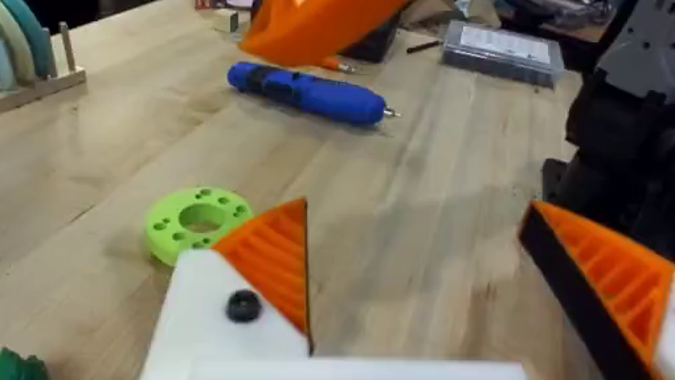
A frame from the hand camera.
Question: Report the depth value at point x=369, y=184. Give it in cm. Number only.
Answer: 50.2

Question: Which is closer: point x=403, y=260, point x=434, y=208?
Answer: point x=403, y=260

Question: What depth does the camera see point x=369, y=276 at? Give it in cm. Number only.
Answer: 39.5

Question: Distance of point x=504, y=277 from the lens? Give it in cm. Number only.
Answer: 42.2

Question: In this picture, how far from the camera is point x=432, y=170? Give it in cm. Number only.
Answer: 54.6

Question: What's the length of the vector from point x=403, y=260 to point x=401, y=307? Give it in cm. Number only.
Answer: 5.4

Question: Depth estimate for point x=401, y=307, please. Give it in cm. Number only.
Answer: 37.4

